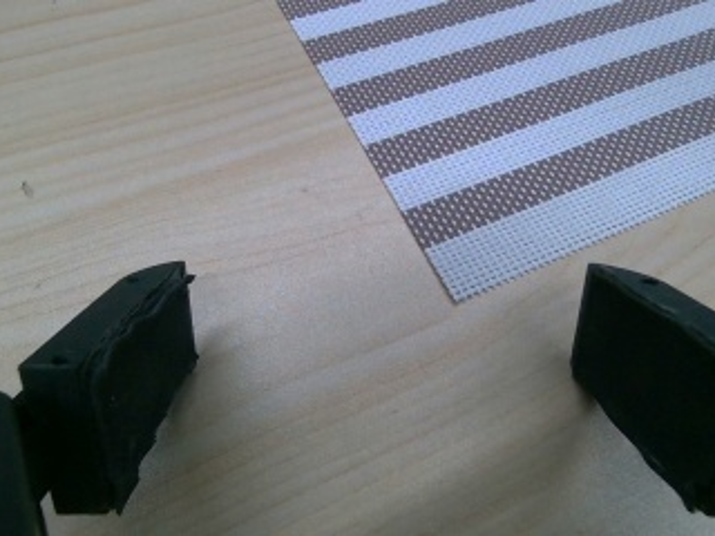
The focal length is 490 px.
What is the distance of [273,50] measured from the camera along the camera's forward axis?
14.7cm

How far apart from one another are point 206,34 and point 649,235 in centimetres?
13.8

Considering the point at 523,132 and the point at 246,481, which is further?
the point at 523,132

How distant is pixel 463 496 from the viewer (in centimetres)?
9.1

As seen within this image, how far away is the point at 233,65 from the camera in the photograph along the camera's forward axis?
0.470 feet

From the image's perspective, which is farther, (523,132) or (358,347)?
(523,132)

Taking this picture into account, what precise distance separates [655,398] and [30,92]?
0.168 meters

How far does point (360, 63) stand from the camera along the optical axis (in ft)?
0.474

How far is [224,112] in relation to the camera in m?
0.134

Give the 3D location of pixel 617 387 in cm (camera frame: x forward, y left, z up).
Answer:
(8.0, -4.3, -2.0)

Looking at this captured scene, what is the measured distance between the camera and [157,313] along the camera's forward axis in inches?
2.95

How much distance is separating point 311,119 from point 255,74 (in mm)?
25

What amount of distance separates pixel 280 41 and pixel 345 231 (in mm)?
72

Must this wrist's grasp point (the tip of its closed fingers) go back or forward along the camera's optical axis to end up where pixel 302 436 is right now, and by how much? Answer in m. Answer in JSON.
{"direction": "back", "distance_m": 0.019}

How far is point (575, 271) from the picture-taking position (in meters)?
0.114

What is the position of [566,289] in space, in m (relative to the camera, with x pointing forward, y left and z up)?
(0.112, -0.048, -0.005)

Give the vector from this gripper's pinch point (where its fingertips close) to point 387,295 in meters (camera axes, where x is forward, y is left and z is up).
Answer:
(-0.004, 0.000, 0.001)

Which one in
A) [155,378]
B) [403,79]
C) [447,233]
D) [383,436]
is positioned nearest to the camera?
[155,378]

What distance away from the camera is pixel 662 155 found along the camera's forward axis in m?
0.131

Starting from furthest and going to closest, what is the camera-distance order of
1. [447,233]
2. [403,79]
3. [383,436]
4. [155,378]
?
[403,79]
[447,233]
[383,436]
[155,378]

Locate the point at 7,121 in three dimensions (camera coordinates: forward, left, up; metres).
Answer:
(0.131, 0.097, 0.041)

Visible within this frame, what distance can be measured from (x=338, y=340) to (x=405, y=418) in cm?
2.1

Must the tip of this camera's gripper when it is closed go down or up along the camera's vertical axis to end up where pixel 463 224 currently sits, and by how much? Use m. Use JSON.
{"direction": "up", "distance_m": 0.018}

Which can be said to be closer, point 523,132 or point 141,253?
point 141,253

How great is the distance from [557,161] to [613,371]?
0.066 metres

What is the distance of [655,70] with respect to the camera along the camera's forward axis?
14.7 centimetres

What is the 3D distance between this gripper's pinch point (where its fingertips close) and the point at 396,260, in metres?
0.010
